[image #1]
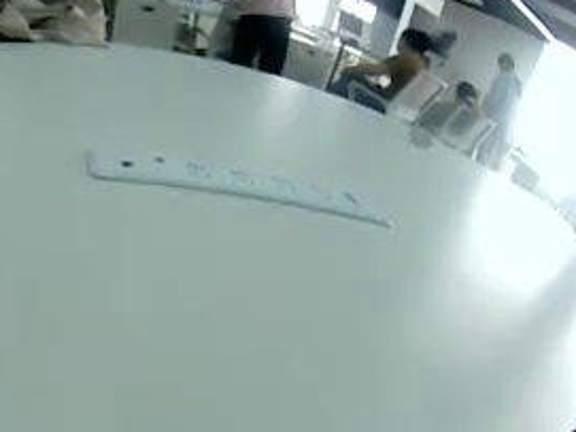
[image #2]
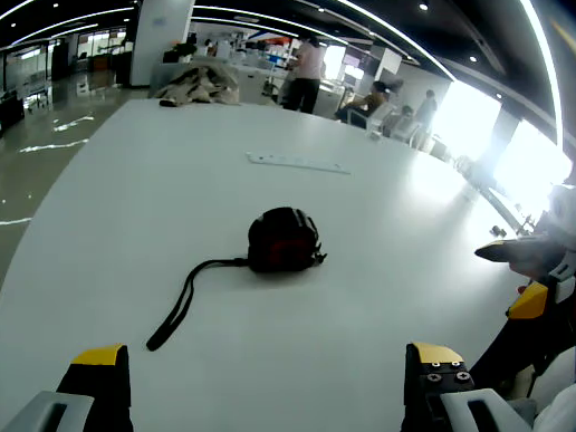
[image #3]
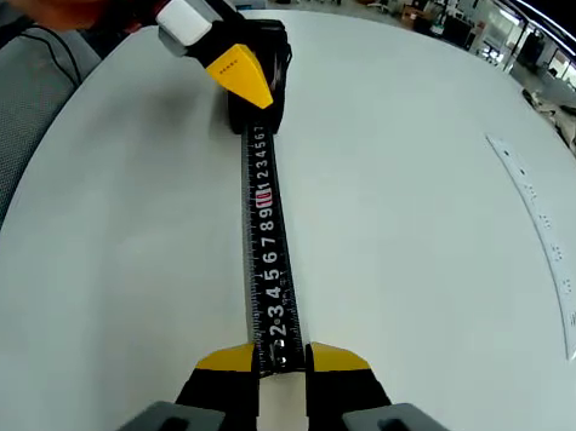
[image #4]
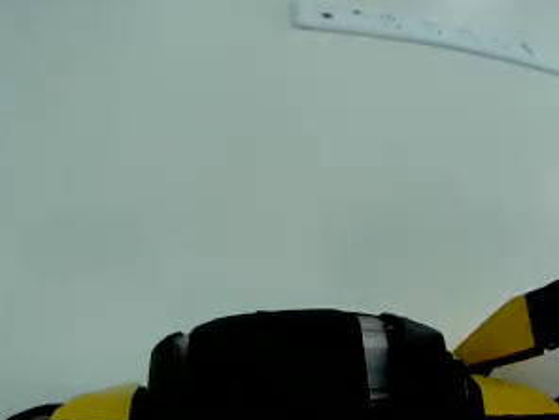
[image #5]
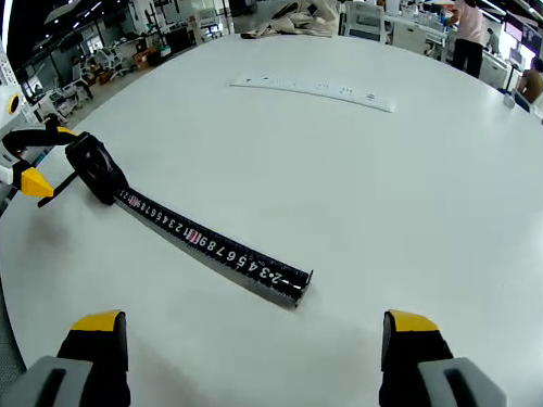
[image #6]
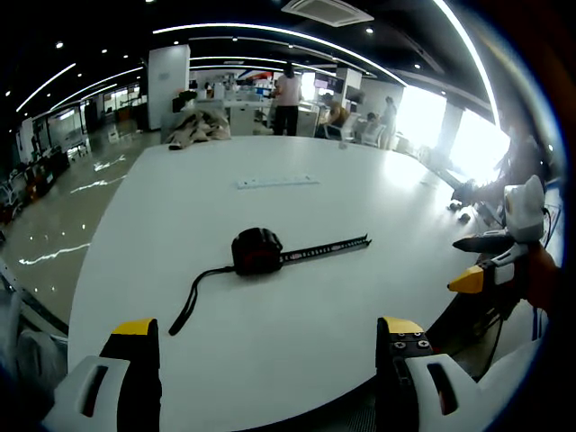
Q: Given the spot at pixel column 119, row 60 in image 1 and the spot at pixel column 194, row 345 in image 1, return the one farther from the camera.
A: The spot at pixel column 119, row 60 in image 1.
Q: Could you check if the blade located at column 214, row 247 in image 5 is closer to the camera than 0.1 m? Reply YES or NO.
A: NO.
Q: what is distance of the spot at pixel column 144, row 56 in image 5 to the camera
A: 3.360 m.
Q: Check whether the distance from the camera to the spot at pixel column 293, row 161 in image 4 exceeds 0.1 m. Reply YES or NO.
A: YES.
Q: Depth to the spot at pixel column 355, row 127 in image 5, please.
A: 0.285 m.
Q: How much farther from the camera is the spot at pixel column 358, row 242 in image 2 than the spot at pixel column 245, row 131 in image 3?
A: 0.226 m.
